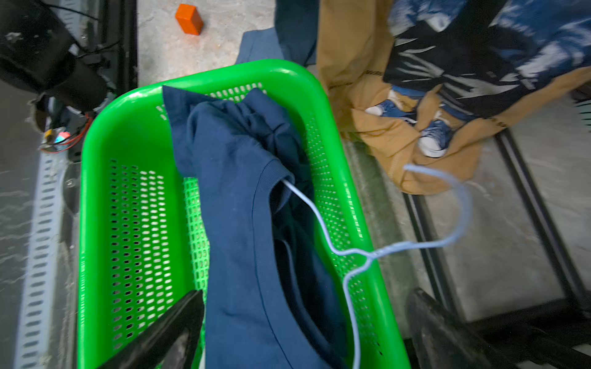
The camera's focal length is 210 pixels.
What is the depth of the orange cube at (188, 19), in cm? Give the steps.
Real size ≈ 3.9 cm
Edges: (179, 24), (199, 14)
Size in pixels = √((199 − 179)² + (24 − 14)²) = 22 px
Distance = focal length × real size ÷ size in pixels = 210 × 3.9 ÷ 22 = 37.2 cm
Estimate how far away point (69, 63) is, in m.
0.280
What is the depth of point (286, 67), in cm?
24.8
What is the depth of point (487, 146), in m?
0.322
